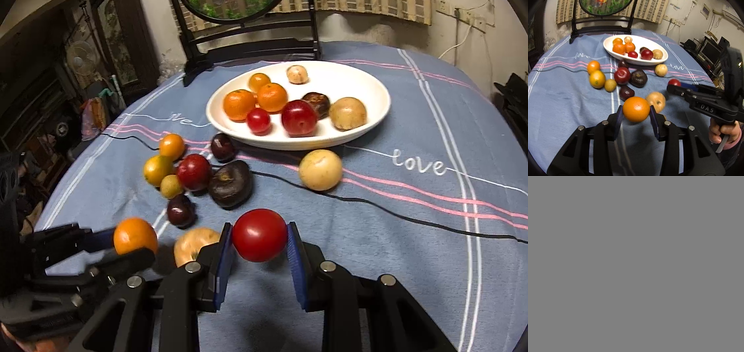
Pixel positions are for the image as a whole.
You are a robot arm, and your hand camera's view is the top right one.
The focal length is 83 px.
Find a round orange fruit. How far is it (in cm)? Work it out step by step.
Pixel: (636, 109)
Edges: (622, 106), (649, 112)
Size in the image = √((649 - 622)² + (112 - 106)²) = 28 px
Actual size ≈ 3.8 cm
Depth = focal length × actual size / size in the image = 83 × 3.8 / 28 = 11.3 cm
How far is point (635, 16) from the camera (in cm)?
73.7
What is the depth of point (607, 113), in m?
0.142
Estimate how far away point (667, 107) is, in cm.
18.0
